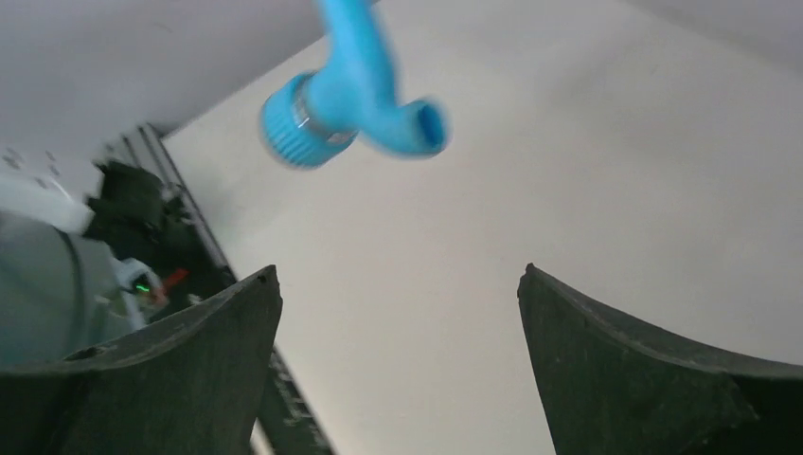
[INFO] the blue faucet @ [335, 103] axial distance ahead of gripper: 1.8 in
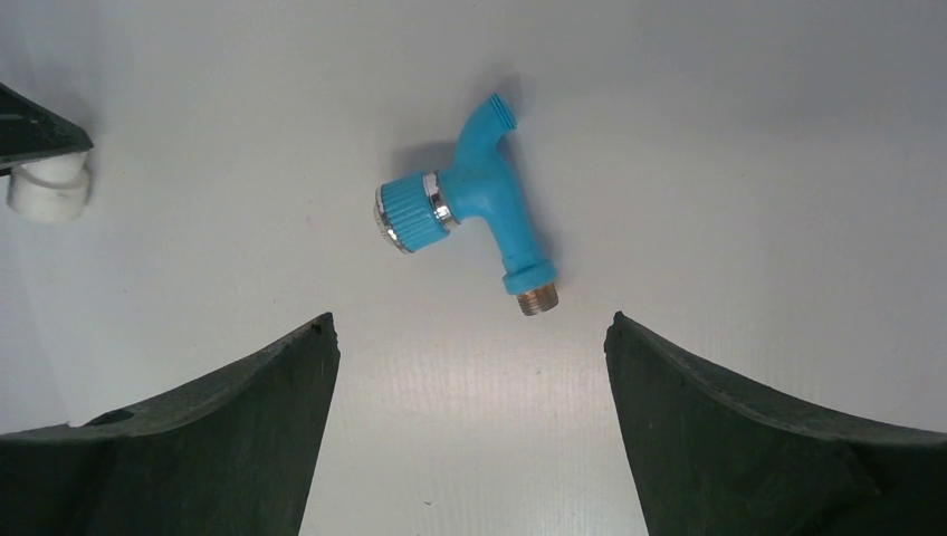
[INFO] the white fitting @ [47, 198] axial distance ahead of gripper: 5.9 in
